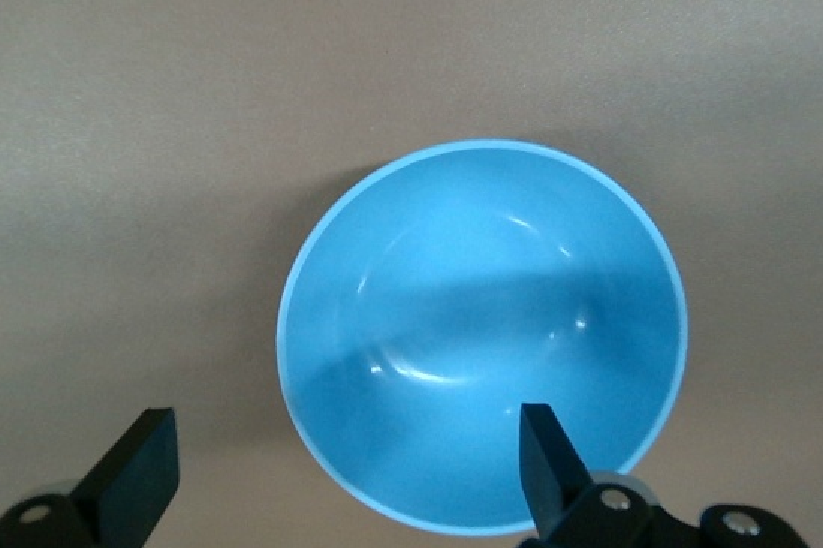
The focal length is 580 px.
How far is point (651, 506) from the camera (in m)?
0.10
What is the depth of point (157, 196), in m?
0.23
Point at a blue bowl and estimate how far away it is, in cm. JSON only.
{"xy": [488, 277], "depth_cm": 23.6}
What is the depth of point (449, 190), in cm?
22.2
